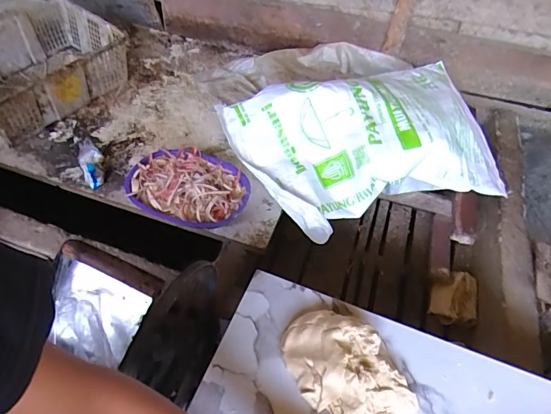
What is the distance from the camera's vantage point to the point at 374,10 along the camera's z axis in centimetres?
133.8

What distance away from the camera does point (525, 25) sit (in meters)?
1.27

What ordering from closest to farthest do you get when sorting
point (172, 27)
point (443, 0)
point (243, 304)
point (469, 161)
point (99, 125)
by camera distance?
point (243, 304), point (469, 161), point (99, 125), point (443, 0), point (172, 27)

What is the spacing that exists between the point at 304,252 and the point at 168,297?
63.9 cm

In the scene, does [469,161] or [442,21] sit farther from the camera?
[442,21]

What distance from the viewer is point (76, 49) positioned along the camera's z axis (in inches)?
50.51

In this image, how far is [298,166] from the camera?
3.338 ft

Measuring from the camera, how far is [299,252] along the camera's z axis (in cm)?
113.7

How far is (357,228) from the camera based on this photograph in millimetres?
1215

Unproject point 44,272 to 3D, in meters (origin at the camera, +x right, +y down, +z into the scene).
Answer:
(-0.164, 0.046, 0.289)

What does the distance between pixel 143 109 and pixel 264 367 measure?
86.8cm

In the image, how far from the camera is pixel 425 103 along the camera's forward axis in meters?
1.07

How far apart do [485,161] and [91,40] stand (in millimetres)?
1187

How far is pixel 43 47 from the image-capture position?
128.8 centimetres

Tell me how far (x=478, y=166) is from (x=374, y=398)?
716 mm

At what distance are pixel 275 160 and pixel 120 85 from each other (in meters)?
0.58

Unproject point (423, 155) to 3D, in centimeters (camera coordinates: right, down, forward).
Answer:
(34.6, -12.1, 96.7)

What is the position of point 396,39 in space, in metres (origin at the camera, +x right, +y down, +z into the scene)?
(0.399, -0.552, 1.353)

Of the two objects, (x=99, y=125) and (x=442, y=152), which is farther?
(x=99, y=125)

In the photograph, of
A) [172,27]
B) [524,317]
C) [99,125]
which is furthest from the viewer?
[172,27]

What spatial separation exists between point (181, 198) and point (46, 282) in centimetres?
65.3

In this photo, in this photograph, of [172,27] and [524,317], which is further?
[172,27]

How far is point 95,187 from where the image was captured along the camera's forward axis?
3.343ft
